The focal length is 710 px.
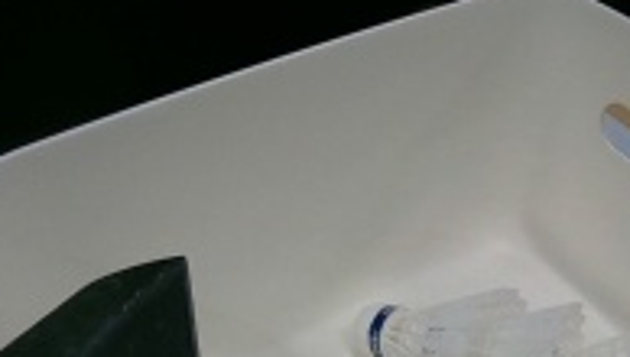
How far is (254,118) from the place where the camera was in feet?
0.94

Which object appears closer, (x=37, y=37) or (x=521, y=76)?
(x=521, y=76)

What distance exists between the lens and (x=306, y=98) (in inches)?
11.49

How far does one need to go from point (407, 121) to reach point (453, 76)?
29mm

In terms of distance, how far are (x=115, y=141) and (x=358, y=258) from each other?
0.441 ft

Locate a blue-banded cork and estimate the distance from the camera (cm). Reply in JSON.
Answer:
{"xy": [378, 332], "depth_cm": 32.2}

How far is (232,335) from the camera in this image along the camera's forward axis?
0.34m

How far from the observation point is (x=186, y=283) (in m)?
0.09

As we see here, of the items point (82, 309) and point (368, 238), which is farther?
point (368, 238)

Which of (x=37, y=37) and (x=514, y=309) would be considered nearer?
(x=514, y=309)

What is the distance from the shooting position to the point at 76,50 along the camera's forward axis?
1.04m

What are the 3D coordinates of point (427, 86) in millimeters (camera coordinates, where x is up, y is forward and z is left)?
(41, 313, -50)

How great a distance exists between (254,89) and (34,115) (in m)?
0.88

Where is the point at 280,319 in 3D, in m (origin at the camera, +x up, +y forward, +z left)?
(-0.068, 0.345, 0.016)

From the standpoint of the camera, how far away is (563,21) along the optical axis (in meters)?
0.30

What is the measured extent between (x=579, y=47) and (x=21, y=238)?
230 mm

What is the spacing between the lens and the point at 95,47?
1.05m

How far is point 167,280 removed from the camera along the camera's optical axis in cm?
8.8
